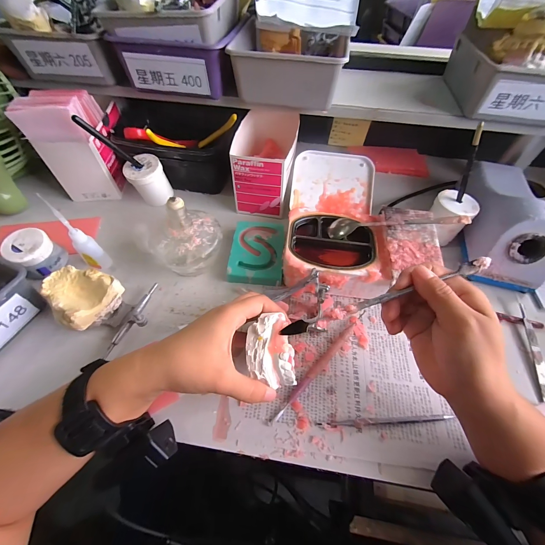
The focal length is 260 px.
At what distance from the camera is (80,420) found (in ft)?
0.664

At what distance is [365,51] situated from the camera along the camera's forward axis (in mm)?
484

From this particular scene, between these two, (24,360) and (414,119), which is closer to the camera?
(24,360)

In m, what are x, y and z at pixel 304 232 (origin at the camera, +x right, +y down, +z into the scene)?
(0.045, -0.055, 0.362)

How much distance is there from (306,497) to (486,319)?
0.451 meters

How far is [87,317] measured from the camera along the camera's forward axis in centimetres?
28.8

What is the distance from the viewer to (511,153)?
0.469 metres

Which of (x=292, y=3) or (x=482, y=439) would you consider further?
(x=292, y=3)

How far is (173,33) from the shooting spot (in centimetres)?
33.4

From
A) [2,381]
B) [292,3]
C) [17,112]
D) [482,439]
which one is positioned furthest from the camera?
[292,3]

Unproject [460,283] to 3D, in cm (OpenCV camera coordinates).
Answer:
(15.6, 0.9, 21.6)

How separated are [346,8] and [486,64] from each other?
0.672ft

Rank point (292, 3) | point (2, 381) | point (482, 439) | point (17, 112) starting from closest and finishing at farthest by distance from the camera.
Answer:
point (482, 439) → point (2, 381) → point (17, 112) → point (292, 3)

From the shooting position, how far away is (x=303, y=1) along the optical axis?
14.64 inches

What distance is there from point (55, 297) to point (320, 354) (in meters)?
0.307

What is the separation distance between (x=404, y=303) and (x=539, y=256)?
238 millimetres

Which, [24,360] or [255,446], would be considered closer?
[255,446]

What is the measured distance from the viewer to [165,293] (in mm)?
350

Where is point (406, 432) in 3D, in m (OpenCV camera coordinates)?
(0.136, 0.163, 0.265)

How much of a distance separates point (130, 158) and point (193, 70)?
155mm

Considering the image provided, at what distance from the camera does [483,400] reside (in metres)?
0.193

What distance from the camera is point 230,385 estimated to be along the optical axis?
0.208 metres

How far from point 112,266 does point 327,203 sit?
13.23 inches
